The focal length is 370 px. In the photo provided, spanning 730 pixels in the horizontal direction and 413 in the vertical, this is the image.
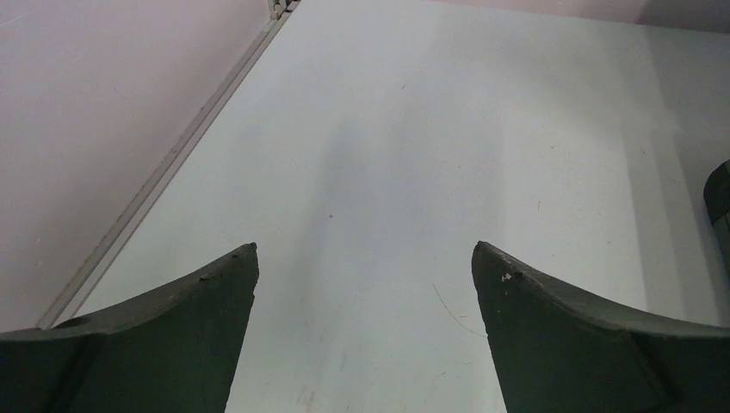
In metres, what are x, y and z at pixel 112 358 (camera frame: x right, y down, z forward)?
(-0.045, 0.027, 0.065)

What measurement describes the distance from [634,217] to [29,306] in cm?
46.8

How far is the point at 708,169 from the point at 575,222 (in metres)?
0.131

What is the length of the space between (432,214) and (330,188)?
85 mm

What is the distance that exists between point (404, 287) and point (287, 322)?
81 mm

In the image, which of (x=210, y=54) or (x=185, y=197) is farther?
(x=210, y=54)

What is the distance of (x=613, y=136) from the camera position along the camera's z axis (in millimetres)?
322

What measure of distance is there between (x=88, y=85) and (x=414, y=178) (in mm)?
272

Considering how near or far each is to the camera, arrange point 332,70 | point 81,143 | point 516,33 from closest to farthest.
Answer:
point 81,143 < point 332,70 < point 516,33

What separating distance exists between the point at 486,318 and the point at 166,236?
0.247 meters

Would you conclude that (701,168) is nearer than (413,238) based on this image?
No

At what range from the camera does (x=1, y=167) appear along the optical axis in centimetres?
24.8

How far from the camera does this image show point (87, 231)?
0.317m

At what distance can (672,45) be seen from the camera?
1.289ft

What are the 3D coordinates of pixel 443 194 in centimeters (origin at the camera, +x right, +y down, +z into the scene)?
(6.0, -1.0, 29.4)

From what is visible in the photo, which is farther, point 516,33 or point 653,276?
point 516,33

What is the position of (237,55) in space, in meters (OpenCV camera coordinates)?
(-0.166, -0.192, 0.468)

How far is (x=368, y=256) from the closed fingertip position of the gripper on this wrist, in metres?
0.118

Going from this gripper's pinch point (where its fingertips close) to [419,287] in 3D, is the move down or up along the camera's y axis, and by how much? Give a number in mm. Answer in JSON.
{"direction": "down", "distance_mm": 36}

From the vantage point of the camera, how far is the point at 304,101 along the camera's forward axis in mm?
363

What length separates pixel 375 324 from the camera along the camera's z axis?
23.8 cm

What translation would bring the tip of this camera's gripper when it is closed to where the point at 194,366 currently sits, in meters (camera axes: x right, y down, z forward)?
(-0.043, 0.022, -0.054)

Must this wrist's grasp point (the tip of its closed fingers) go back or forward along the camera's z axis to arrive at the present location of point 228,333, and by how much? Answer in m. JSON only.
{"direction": "back", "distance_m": 0.031}

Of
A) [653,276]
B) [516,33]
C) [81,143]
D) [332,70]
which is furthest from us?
[516,33]

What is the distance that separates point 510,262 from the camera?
11.6 cm

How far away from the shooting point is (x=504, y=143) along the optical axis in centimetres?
32.2

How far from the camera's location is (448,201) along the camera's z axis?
0.289 metres
